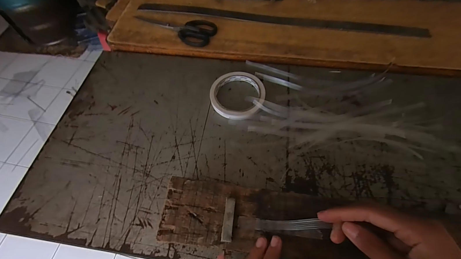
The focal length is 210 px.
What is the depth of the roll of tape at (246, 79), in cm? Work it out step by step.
Edge pixels: (209, 95), (265, 95)
Real size ≈ 9.8 cm
Size in the image = 265 - 209 = 56 px
Distance from the camera = focal length × real size / size in the image = 210 × 9.8 / 56 = 36.8 cm
